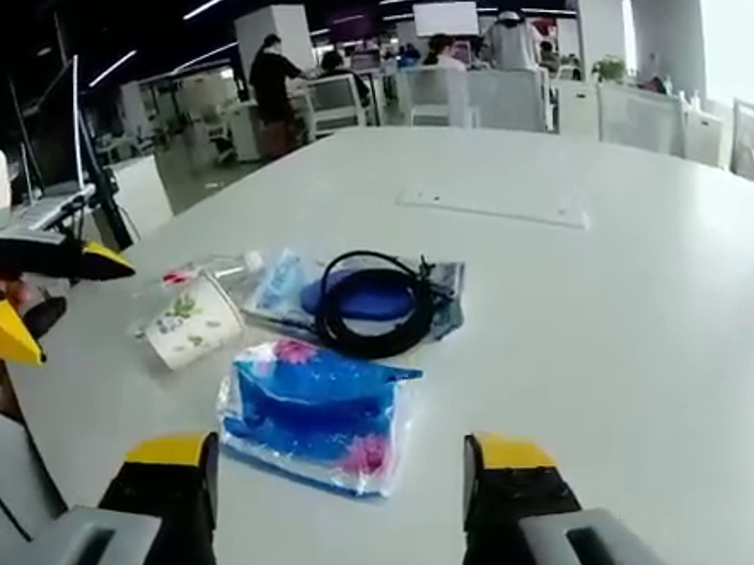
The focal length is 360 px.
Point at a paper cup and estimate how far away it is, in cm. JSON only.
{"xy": [203, 318], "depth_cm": 30.8}
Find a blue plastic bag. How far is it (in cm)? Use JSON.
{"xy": [313, 412], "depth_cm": 23.5}
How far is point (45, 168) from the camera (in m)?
0.609
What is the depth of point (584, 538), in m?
0.040
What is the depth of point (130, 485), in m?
0.070
